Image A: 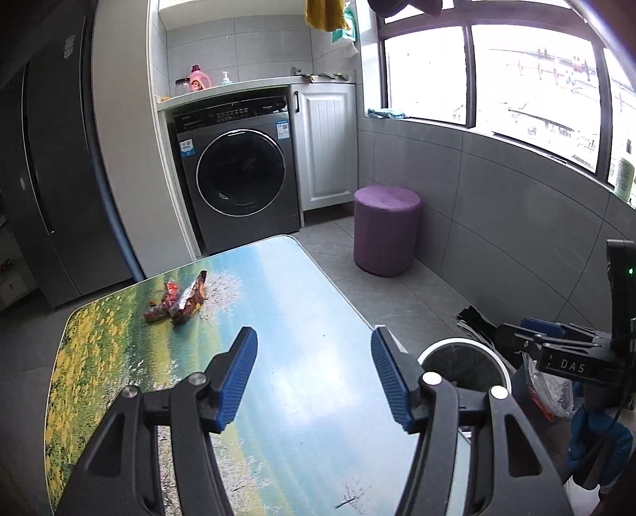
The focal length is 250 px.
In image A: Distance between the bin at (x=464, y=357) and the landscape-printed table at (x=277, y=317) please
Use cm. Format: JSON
{"estimate_cm": 47.2}
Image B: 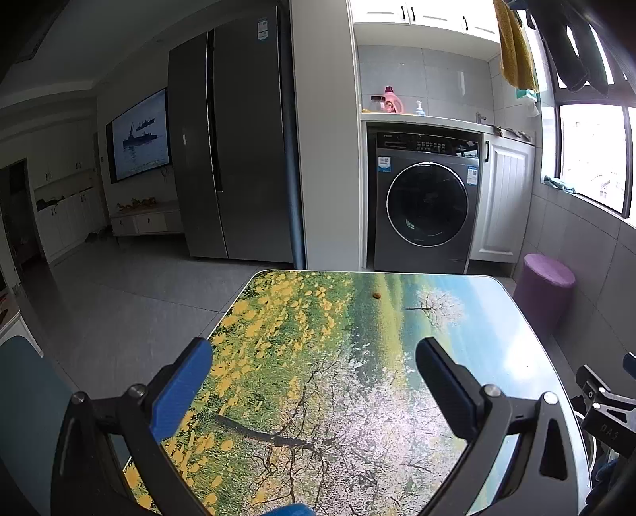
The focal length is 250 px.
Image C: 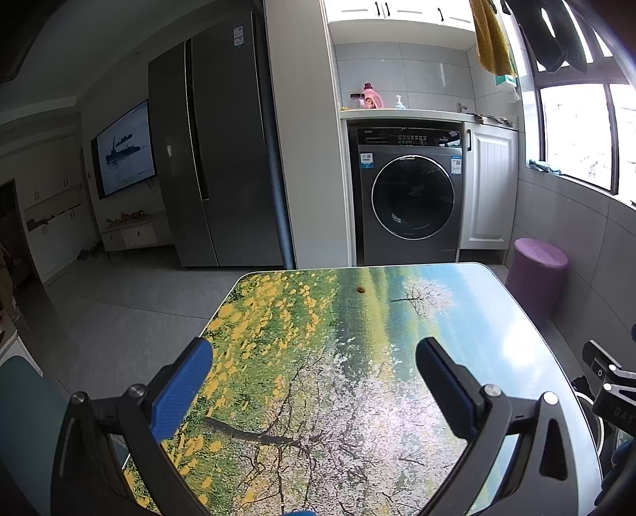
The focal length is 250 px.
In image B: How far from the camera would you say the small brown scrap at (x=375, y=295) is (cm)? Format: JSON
{"estimate_cm": 45.7}
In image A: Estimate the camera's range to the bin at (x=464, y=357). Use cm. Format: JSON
{"estimate_cm": 48.8}
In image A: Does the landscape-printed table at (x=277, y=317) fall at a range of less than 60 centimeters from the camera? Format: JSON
{"estimate": true}
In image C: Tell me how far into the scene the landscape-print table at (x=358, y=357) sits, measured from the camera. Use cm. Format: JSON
{"estimate_cm": 31.3}
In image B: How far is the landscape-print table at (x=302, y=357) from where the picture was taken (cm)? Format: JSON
{"estimate_cm": 33.5}
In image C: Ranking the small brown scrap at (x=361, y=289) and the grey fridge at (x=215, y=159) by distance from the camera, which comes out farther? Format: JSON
{"estimate": "grey fridge"}
